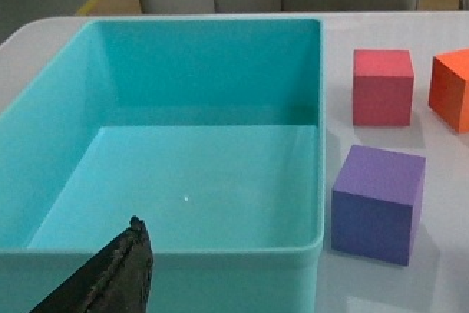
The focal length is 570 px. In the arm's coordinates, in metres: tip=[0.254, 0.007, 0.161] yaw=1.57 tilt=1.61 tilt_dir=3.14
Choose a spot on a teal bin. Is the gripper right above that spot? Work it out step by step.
Teal bin: at (231, 297)
Spot straight below the gripper: below the picture
Error right in the picture ≈ -0.049 m
Error up in the picture ≈ 0.149 m
Picture right, in the arm's axes = (cos(yaw), sin(yaw)) = (cos(1.57), sin(1.57)) = (0.001, 1.000)
Picture up, in the arm's axes = (-sin(yaw), cos(yaw)) = (-1.000, 0.001)
Move = error right × picture right + error up × picture up = -0.049 × (0.001, 1.000) + 0.149 × (-1.000, 0.001) = (-0.149, -0.049) m
New position = tip + move = (0.254, 0.007) + (-0.149, -0.049) = (0.105, -0.042) m
Distance to move = √((-0.149)² + (-0.049)²) = 0.157 m
Lined up (within 0.02 m)? 0.157 ≥ 0.02, so no
